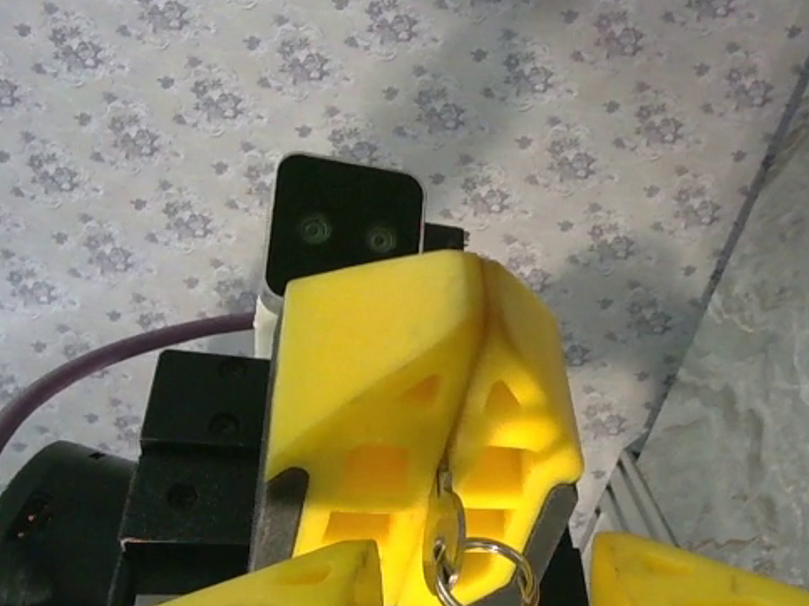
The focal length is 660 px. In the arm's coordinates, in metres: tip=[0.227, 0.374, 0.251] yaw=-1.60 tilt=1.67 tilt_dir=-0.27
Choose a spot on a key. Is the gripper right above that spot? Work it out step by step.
Key: at (449, 508)
Where the gripper would land: (486, 568)
Offset right in the picture: about 0.005 m (as if seen from straight overhead; perspective puts the point's pixel left of the landing spot)
Offset up in the picture: about 0.006 m
Picture right, in the arm's axes = (cos(yaw), sin(yaw)) = (cos(-1.60), sin(-1.60)) = (-0.029, -1.000)
Picture up, in the arm's axes = (-sin(yaw), cos(yaw)) = (1.000, -0.029)
Move = offset right * picture right + offset up * picture up = 0.005 * (-0.029, -1.000) + 0.006 * (1.000, -0.029) = (0.006, -0.005) m
Target = tip + move = (0.227, 0.374) + (0.006, -0.005) = (0.233, 0.369) m
Distance to move = sqrt(0.006^2 + (-0.005)^2) = 0.008 m
Lined up (within 0.02 m)? 0.008 < 0.02, so yes
